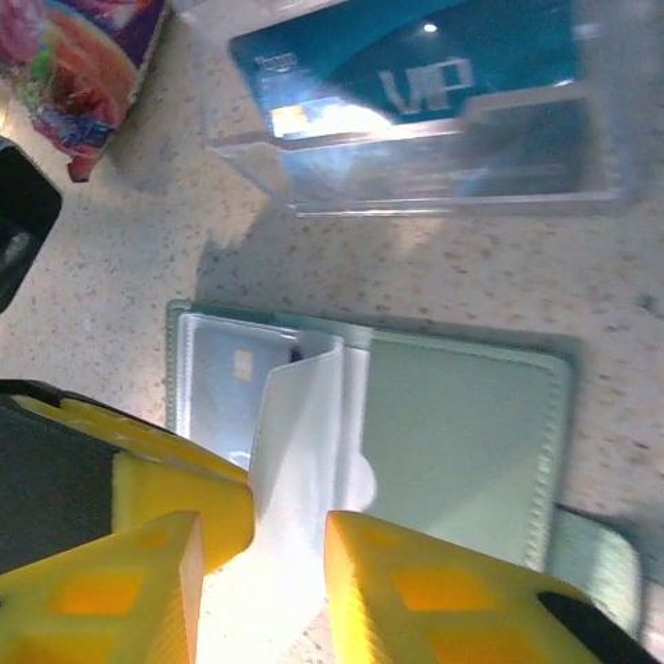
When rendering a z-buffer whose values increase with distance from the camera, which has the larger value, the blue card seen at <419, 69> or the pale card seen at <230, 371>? The pale card
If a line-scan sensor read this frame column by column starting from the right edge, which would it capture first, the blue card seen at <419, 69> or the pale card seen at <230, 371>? The blue card
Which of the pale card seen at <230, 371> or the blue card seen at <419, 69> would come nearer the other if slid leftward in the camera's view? The blue card
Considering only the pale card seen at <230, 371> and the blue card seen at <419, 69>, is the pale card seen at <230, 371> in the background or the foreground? The background
